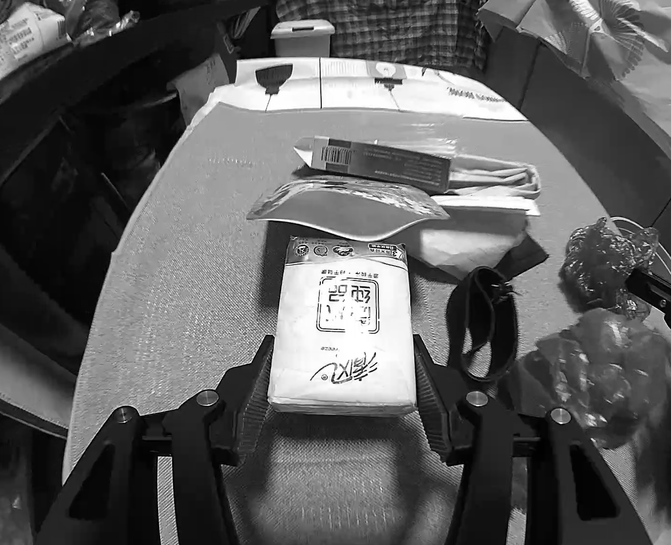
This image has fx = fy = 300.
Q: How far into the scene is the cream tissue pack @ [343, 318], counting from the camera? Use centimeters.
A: 10.8 centimeters.
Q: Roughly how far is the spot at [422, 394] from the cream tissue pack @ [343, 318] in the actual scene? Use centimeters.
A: 3.9 centimeters.
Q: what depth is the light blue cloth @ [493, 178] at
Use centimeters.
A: 20.0 centimeters.
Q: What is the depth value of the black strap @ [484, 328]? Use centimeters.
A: 14.4 centimeters.
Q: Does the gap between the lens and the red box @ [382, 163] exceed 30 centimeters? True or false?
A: False.
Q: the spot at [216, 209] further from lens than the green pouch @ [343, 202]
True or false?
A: True.
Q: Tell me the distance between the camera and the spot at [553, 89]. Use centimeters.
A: 53.9 centimeters.
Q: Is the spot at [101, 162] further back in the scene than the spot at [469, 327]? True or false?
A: True.
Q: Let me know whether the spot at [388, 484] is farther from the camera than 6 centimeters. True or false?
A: True.
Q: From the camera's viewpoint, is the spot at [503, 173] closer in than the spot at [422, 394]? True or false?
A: False.
